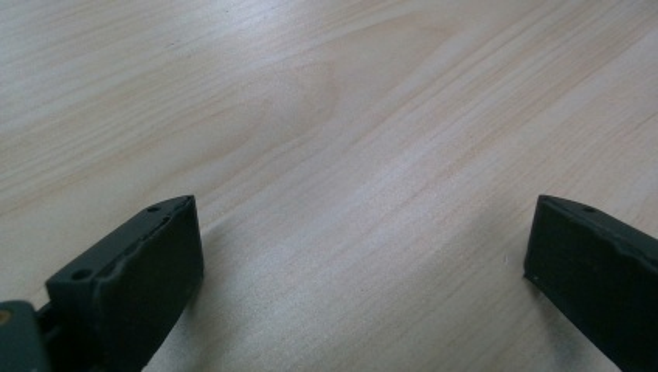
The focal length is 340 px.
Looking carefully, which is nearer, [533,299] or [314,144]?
[533,299]

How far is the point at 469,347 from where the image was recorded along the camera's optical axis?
0.09 metres

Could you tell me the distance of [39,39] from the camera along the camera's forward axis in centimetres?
14.4

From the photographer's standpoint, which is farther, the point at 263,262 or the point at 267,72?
the point at 267,72

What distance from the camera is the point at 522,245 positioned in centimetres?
10.2

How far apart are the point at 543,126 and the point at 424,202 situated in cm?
5.6

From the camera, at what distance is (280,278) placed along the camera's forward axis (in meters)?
0.10

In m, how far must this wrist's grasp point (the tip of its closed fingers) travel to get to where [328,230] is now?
0.01

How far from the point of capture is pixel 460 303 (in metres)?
0.10

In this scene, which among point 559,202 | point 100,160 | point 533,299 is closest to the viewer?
point 559,202

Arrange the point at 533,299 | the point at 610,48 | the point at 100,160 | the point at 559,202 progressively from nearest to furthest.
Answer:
1. the point at 559,202
2. the point at 533,299
3. the point at 100,160
4. the point at 610,48

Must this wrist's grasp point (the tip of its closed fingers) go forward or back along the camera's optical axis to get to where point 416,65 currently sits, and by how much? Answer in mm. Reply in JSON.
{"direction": "forward", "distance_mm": 22}

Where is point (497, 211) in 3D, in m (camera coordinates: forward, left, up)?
(0.107, -0.054, -0.008)

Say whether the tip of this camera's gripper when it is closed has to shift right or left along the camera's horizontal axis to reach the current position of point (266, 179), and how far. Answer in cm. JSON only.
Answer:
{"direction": "left", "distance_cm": 3.1}

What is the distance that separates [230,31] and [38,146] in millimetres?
85

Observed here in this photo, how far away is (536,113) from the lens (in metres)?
0.12

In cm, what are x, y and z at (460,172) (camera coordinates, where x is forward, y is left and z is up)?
(11.4, -4.4, 0.5)

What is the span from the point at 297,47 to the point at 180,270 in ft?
0.34

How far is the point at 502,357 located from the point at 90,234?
125 mm

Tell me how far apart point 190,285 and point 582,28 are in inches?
7.18

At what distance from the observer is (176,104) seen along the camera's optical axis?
0.417ft

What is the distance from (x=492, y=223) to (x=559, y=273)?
0.115 feet

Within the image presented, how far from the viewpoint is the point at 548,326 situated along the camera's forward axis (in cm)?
9.2

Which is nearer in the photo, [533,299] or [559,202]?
[559,202]

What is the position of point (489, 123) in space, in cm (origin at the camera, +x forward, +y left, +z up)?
(12.3, -5.9, 2.3)

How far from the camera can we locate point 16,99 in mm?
129

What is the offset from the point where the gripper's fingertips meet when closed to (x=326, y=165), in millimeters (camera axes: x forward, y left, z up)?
(2, 10, 15)
